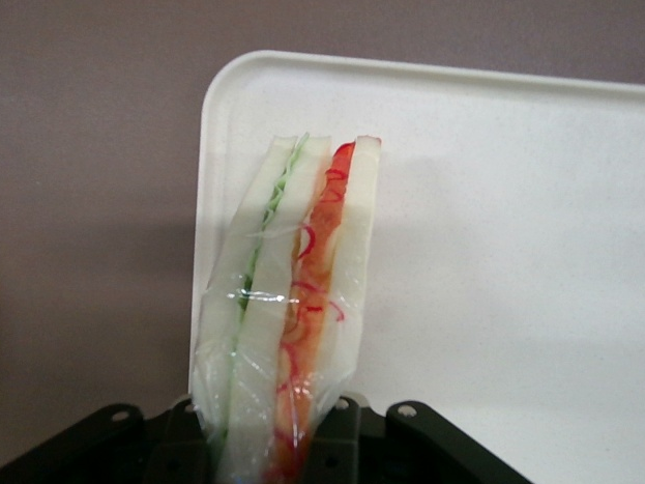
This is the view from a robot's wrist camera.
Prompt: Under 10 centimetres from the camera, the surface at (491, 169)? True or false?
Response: false

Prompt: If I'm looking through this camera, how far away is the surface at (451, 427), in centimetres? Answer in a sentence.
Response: The surface at (451, 427) is at a depth of 10.6 centimetres.

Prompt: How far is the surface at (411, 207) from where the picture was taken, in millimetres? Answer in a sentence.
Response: In this image, the depth of the surface at (411, 207) is roughly 213 millimetres.

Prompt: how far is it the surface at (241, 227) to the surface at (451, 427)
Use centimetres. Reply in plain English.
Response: Straight-line distance, the surface at (241, 227) to the surface at (451, 427): 8.4 centimetres.

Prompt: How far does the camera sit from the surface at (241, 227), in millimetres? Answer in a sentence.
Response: The z-distance from the camera to the surface at (241, 227) is 127 millimetres.

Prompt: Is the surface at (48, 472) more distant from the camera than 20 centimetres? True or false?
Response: false

